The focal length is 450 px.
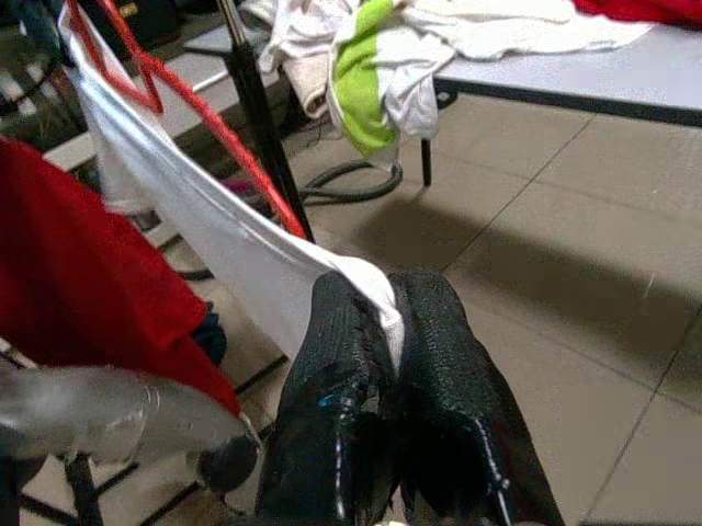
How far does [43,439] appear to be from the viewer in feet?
1.326

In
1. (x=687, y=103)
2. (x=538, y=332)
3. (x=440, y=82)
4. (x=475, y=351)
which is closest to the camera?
(x=475, y=351)

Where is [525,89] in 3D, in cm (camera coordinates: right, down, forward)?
(17.8, -17.0, 44.8)

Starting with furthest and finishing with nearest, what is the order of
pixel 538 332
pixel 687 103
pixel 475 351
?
pixel 538 332, pixel 687 103, pixel 475 351

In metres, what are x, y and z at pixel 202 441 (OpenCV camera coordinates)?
(-0.188, 0.234, 0.555)

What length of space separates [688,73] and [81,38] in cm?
49.4

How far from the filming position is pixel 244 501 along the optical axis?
63.1cm

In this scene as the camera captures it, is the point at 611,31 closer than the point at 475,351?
No

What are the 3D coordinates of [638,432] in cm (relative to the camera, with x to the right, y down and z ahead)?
(56.0, 34.4, 85.3)

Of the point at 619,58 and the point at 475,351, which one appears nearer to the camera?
the point at 475,351

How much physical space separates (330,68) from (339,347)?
57.2 centimetres

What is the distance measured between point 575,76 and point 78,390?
0.584 m

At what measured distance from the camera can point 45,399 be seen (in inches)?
15.97

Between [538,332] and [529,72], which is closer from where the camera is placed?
[529,72]

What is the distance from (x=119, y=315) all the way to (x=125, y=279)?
0.179 ft

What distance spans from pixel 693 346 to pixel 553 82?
2.707 ft

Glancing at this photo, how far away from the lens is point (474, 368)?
0.209 feet

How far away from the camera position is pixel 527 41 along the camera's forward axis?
1.665 feet

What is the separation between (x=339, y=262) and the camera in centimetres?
8.6

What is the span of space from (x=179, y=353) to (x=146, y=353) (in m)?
0.059

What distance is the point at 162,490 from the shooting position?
3.154ft

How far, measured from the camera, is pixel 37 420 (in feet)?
1.303

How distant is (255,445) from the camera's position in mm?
638
